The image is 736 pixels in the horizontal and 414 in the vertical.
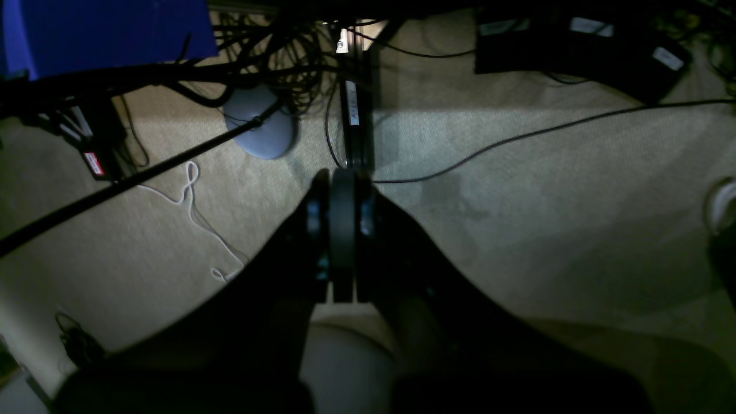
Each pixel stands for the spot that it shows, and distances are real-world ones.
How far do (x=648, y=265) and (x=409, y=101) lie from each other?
0.709m

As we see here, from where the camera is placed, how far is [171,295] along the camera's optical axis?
1373 mm

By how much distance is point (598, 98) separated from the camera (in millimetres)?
627

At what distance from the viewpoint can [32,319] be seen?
1.889 meters

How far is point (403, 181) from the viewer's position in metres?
0.824

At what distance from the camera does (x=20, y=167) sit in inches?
47.99

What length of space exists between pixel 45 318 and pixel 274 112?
2.151 meters

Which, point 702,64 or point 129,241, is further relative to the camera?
point 129,241

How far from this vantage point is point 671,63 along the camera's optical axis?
54.7cm

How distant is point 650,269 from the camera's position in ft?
2.517

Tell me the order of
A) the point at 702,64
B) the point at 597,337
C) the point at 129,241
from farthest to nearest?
the point at 129,241 > the point at 597,337 > the point at 702,64

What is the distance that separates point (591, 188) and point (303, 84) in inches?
28.10

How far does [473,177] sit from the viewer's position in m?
0.773

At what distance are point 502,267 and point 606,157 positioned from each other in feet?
1.202

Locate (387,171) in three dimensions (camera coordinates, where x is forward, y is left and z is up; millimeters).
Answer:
(823, -51, 93)

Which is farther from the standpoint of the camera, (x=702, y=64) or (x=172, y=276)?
(x=172, y=276)

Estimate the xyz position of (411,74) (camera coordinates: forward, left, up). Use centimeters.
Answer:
(69.4, -9.7, 29.3)

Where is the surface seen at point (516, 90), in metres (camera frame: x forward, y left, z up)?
(0.657, -0.311, 0.245)

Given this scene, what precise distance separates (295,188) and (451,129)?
467 mm

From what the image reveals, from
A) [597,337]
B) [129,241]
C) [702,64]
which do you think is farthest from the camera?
[129,241]

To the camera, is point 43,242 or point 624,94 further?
point 43,242

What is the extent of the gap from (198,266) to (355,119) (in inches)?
35.78

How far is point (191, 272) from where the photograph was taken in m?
1.252
